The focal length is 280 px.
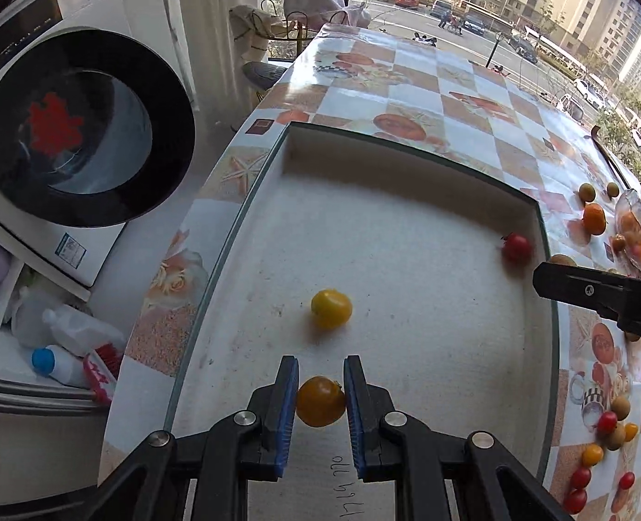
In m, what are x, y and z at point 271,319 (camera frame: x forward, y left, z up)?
(0.158, 0.028, -0.033)

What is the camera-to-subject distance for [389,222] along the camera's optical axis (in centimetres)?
19.4

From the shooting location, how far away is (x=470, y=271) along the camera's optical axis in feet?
0.594

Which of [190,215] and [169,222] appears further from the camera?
[169,222]

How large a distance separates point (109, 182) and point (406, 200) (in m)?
0.634

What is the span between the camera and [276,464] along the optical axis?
0.061 m

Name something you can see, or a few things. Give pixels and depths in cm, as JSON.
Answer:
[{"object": "white rectangular tray", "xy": [410, 197], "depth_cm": 20.6}]

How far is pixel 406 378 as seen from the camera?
14.5 cm

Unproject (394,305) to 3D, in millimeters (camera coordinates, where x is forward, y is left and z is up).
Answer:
(166, -45, -27)

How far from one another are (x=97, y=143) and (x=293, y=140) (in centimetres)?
75.1

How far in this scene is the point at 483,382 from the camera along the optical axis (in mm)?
145

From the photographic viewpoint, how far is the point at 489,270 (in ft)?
0.599

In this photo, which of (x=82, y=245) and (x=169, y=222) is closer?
(x=82, y=245)

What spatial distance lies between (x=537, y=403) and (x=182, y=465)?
19.4 centimetres

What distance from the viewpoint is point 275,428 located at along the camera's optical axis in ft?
0.230

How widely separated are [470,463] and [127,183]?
0.669m

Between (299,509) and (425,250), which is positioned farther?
(425,250)

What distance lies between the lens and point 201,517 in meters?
0.036
